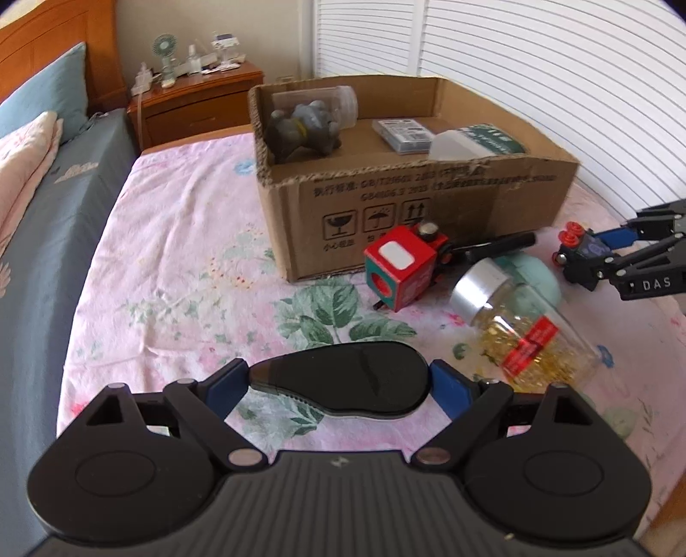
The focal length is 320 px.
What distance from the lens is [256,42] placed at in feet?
3.478

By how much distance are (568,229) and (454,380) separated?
0.637 ft

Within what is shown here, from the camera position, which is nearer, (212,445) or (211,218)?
(212,445)

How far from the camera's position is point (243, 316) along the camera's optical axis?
19.2 cm

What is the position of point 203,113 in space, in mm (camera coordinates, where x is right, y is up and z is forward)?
(-456, 583, 886)

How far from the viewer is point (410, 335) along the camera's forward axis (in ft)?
0.608

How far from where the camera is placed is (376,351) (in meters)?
0.142

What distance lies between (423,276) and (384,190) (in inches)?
2.03

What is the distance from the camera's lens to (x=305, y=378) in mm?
133

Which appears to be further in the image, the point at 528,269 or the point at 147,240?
the point at 147,240

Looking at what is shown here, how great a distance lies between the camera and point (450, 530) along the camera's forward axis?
0.038 meters

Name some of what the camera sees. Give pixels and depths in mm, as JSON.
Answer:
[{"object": "small flat case", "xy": [401, 133], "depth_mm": 299}, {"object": "red toy cube", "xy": [398, 272], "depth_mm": 157}]

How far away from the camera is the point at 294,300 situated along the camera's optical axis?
0.655 feet

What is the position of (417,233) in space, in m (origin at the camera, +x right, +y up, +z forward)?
(0.044, 0.030, 0.171)

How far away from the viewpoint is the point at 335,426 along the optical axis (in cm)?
15.1

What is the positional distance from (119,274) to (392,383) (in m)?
0.222

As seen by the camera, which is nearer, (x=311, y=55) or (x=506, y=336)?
(x=506, y=336)

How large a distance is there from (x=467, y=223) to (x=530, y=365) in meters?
0.110
